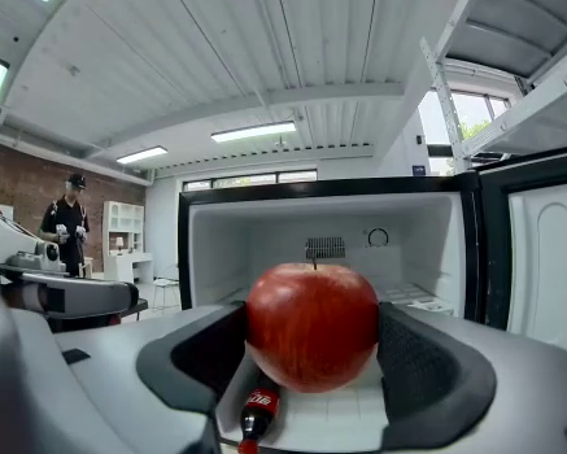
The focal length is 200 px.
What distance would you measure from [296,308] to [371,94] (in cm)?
255.0

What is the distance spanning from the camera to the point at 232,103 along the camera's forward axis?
2196 mm

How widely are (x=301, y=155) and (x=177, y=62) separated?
272.3 cm

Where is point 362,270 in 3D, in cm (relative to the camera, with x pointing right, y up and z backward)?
(17.3, -9.9, -41.1)

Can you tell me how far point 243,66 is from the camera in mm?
1654

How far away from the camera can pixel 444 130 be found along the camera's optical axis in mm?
3135

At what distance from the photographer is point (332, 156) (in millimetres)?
3678

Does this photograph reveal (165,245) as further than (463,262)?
Yes

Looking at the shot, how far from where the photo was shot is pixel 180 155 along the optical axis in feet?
12.271

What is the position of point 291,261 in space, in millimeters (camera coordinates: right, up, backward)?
(17, -80, -453)

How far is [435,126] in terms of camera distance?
3.177m

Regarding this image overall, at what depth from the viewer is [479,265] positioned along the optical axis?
16.2cm

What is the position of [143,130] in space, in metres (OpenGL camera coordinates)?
(-2.225, 1.430, -2.555)

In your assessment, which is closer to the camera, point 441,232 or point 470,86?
point 441,232

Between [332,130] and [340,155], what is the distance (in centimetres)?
71.1

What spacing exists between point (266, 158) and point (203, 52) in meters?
2.529

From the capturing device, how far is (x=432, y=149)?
3.267 metres

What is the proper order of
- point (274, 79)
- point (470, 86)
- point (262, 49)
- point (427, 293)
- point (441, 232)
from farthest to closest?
1. point (470, 86)
2. point (274, 79)
3. point (262, 49)
4. point (427, 293)
5. point (441, 232)

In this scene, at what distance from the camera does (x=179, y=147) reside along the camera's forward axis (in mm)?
3408

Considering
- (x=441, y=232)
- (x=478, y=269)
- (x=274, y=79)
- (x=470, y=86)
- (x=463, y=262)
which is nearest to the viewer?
(x=478, y=269)

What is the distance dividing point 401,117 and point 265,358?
3.049m

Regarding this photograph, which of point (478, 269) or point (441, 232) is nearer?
point (478, 269)

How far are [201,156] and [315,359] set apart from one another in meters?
4.451
